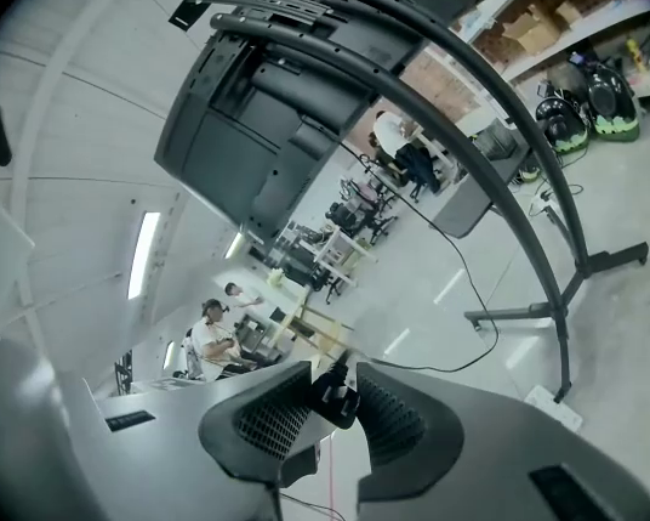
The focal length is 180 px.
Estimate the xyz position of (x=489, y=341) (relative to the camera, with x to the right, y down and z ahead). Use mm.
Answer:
(766, 371, 624)

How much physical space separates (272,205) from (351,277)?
2.897 metres

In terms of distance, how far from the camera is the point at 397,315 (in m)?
1.441

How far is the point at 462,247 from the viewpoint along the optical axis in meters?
1.197

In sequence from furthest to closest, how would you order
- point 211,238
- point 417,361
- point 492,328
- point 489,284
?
point 211,238 > point 417,361 > point 489,284 > point 492,328

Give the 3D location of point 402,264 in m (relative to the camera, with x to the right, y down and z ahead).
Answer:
(0.850, 0.034, 1.930)

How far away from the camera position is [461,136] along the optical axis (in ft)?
0.911

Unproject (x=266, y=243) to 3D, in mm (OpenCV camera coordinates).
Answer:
(-183, -54, 563)

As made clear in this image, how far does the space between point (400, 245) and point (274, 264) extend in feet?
14.507

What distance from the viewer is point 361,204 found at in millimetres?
2961

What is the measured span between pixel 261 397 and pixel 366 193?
325.3cm

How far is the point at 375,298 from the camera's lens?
6.534ft

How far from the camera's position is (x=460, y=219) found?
17.12 inches

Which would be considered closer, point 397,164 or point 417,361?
point 417,361

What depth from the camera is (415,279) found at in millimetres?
1521

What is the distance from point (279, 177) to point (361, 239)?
10.215 feet

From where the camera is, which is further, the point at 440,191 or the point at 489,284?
the point at 440,191

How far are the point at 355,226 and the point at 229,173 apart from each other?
303.9 centimetres

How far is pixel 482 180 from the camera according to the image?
307mm

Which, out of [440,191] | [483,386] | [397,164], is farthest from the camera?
[397,164]

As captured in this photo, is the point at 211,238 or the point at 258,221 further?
the point at 211,238

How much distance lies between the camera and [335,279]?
11.559 ft

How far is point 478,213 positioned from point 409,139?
2.514 metres
